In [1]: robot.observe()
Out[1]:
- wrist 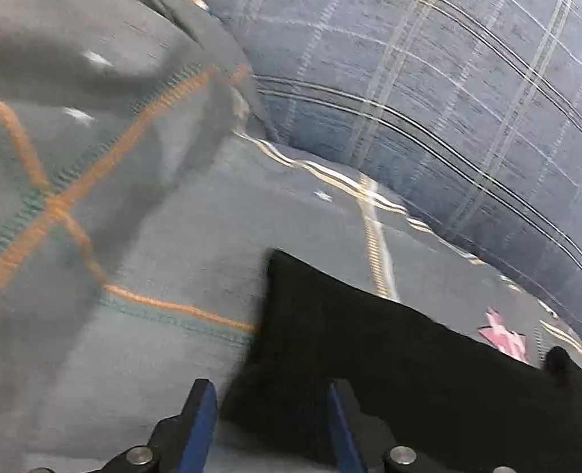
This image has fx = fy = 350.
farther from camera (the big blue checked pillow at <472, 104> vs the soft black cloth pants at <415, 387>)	The big blue checked pillow
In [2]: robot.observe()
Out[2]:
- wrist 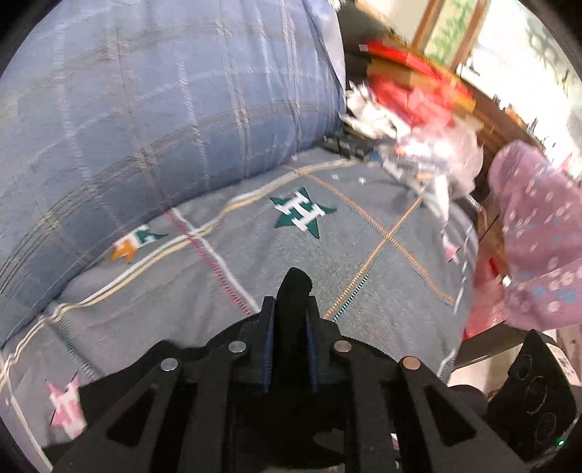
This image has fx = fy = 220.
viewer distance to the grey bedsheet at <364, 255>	30.9 centimetres
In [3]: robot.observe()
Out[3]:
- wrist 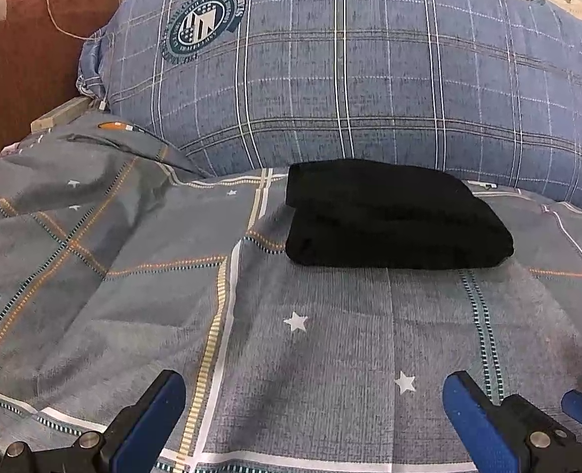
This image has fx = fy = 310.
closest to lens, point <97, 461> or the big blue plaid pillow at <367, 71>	Point <97, 461>
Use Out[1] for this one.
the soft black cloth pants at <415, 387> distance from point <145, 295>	16.4 centimetres
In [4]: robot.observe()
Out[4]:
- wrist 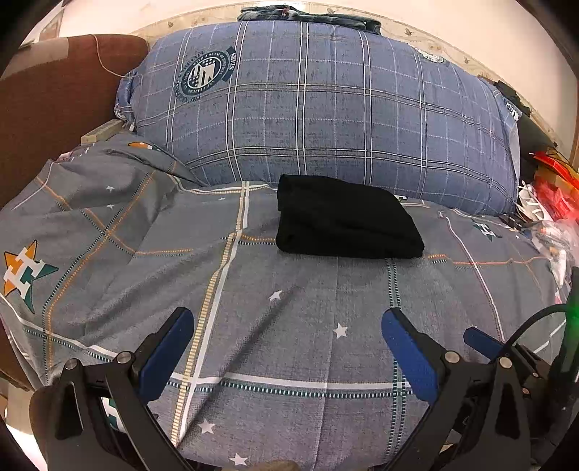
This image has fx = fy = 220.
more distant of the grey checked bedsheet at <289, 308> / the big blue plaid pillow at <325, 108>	The big blue plaid pillow
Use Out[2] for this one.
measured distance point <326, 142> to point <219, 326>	47.3 centimetres
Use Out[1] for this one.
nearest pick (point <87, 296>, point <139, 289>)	Point <87, 296>
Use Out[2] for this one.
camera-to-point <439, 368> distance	23.0 centimetres
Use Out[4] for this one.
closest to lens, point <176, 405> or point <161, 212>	Point <176, 405>
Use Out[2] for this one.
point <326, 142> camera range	50.5 centimetres
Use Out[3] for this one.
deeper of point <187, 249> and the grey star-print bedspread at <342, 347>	Point <187, 249>
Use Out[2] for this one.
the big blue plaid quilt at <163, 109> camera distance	21.5 centimetres
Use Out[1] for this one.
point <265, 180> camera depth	30.2 centimetres
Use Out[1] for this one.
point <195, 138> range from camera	24.9 centimetres
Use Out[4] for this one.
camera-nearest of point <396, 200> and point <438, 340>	Point <438, 340>
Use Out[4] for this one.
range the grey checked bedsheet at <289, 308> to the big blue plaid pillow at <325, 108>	42.7 centimetres
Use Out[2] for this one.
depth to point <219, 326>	21.6 centimetres
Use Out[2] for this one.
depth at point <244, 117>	31.2 centimetres
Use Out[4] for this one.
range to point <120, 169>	31.9 centimetres
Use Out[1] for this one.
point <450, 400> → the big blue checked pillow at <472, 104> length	31.6 centimetres
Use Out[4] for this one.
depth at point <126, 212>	31.1 centimetres
